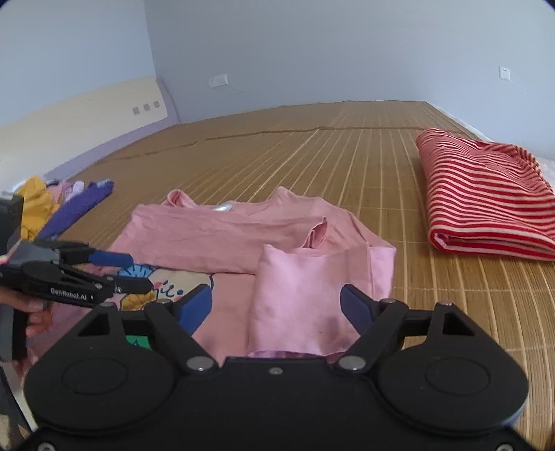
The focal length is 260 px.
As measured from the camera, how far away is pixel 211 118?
168.2cm

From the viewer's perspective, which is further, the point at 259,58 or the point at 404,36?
the point at 259,58

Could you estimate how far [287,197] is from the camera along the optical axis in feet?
1.113

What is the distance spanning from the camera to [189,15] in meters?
1.414

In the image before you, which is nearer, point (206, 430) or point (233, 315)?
point (206, 430)

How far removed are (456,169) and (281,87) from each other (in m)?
1.631

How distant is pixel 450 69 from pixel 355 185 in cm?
157.1

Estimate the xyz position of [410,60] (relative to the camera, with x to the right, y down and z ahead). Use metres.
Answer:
(0.842, -1.051, 1.207)

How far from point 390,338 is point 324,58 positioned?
1.761 metres

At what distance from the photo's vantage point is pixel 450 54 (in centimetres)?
107.4

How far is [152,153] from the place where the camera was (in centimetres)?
97.5

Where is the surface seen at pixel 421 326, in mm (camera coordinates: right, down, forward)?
(53, 36, 78)

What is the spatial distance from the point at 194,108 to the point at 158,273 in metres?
1.948

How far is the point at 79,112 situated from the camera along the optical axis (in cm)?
118.1

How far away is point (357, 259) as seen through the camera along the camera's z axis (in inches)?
7.76

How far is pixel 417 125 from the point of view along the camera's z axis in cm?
68.1

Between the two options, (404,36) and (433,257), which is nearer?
(433,257)

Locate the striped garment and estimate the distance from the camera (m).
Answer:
[485, 194], 0.212 m
